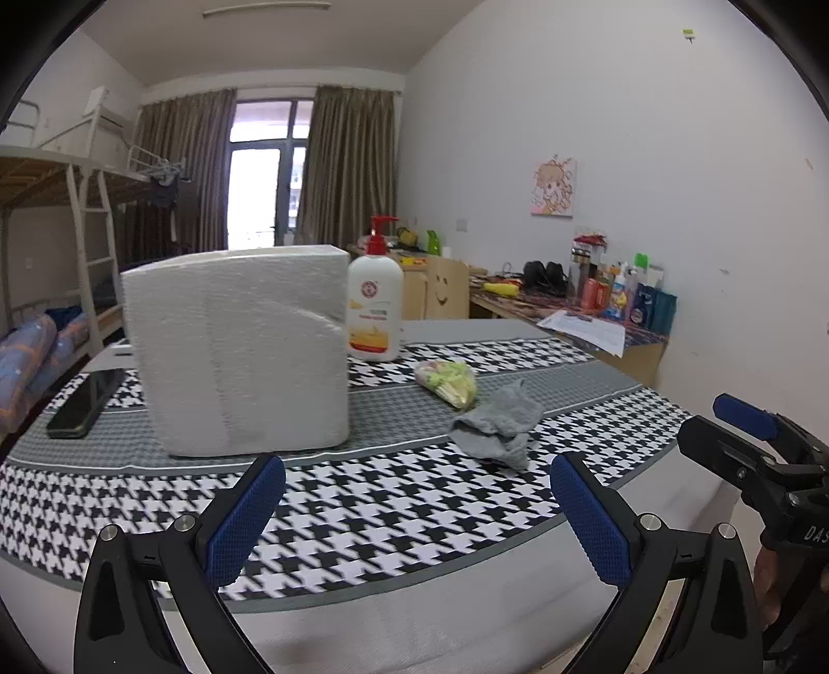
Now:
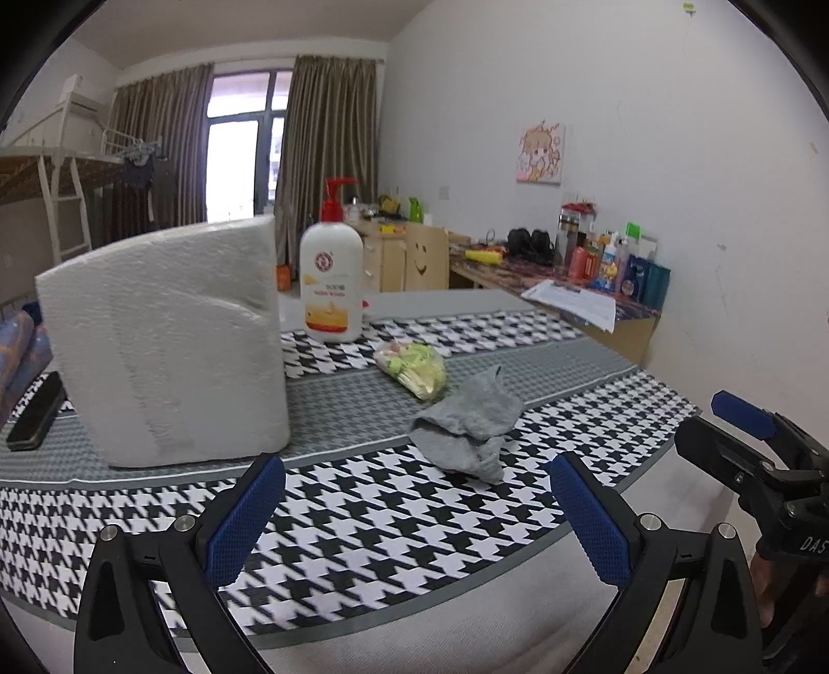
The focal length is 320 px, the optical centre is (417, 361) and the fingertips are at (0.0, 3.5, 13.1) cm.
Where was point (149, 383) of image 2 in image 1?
[233, 378]
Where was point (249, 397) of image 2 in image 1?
[323, 396]
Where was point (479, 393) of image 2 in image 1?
[506, 400]
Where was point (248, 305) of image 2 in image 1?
[331, 318]
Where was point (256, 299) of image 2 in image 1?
[338, 314]
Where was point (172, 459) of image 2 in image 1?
[238, 450]
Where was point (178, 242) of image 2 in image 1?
[275, 261]
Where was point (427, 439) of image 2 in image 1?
[463, 438]
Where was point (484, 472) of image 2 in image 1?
[514, 459]
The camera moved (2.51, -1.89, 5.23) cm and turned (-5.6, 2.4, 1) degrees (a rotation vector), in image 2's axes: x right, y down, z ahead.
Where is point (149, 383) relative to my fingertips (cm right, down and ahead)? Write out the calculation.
Match in image 1: (233, 378)
Lens distortion: too large to triangulate
Estimated depth ≈ 14.8 cm
Right of the camera ≈ -16.8 cm
Down from the camera ≈ 1.4 cm
From the fingertips = (right, down, depth) - fingertips = (-16.8, 1.4, 14.8) - (0.0, 3.5, 13.1) = (-16.8, -2.1, 1.7) cm
Between the fingers? no
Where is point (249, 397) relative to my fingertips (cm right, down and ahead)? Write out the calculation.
Match in image 1: (323, 396)
Lens distortion: too large to triangulate
Estimated depth ≈ 18.4 cm
Right of the camera ≈ -10.7 cm
Down from the camera ≈ 2.4 cm
From the fingertips = (right, down, depth) - fingertips = (-10.7, 2.4, 18.4) - (0.0, 3.5, 13.1) = (-10.7, -1.1, 5.3) cm
Between the fingers? no
